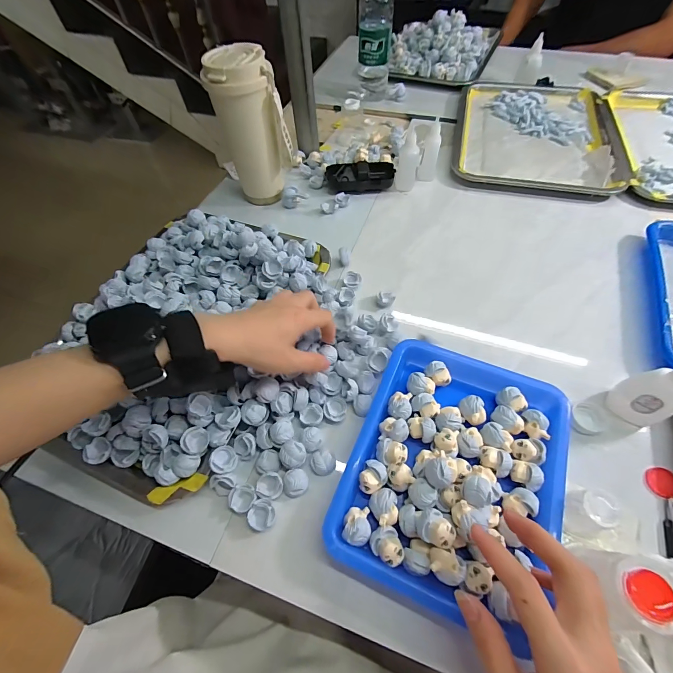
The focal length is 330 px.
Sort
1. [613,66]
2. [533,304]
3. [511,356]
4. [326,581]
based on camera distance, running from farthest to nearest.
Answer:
[613,66] > [533,304] > [511,356] > [326,581]

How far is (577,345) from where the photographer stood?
0.382 metres

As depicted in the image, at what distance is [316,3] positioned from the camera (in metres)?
2.036

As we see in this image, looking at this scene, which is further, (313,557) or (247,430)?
(247,430)

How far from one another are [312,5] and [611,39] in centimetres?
192.0

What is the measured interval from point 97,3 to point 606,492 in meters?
2.525

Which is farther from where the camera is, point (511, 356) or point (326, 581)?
point (511, 356)

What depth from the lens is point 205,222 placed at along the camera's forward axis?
1.513 feet

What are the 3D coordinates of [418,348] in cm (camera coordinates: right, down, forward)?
(9.0, 1.3, 36.6)

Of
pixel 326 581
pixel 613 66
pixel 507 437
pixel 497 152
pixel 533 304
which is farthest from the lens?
pixel 613 66

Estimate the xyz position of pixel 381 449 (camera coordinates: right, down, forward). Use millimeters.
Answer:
(41, 104, 308)

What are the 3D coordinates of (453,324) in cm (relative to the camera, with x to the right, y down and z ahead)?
(14.6, -1.5, 41.7)

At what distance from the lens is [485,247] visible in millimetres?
471

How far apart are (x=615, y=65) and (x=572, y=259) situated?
0.573 metres

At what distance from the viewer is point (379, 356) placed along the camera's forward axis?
0.365 metres

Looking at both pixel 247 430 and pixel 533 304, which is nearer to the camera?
pixel 247 430

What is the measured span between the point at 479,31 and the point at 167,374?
3.381ft

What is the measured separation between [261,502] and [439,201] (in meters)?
0.490

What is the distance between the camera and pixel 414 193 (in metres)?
0.549

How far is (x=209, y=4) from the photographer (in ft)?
4.157

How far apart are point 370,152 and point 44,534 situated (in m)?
0.987

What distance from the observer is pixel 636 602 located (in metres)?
0.205

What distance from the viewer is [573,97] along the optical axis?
2.191ft
